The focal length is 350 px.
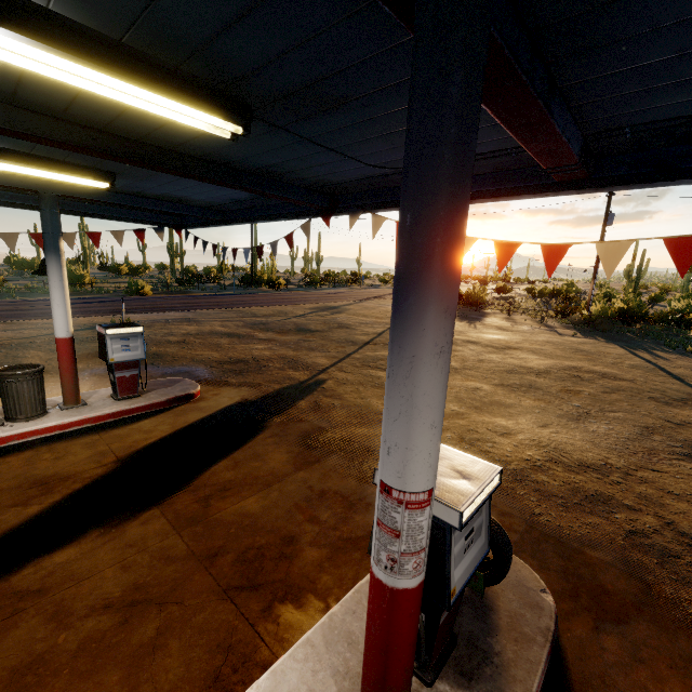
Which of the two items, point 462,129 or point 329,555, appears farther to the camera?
point 329,555

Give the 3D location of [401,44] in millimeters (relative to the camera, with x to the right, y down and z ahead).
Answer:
(311, -1683, 1934)

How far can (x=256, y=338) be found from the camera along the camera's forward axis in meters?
14.0

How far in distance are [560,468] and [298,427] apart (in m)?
4.68

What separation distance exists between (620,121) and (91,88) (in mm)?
3781

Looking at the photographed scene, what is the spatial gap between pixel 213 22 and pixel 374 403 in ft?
23.9

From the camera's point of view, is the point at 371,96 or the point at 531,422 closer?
the point at 371,96

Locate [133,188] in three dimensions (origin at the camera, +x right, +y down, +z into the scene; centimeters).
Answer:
(-381, -282, 620)

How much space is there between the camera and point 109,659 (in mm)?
2732

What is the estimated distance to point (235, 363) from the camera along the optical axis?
10805 millimetres

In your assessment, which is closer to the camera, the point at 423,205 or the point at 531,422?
the point at 423,205

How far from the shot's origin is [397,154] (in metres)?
3.68

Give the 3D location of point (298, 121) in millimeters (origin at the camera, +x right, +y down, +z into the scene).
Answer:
(-409, -1953, 3012)

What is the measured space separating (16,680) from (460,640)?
340 centimetres

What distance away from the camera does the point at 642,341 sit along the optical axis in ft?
60.4

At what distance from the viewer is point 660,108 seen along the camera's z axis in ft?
8.08

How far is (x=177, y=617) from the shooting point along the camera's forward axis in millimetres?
3041

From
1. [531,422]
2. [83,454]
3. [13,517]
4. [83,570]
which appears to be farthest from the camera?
[531,422]

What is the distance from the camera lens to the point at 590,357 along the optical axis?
1401 cm

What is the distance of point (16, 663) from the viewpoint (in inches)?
104

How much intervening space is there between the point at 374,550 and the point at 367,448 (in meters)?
4.61

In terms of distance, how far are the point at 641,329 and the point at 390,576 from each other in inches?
994

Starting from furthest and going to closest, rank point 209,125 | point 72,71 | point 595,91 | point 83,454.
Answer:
point 83,454, point 209,125, point 595,91, point 72,71
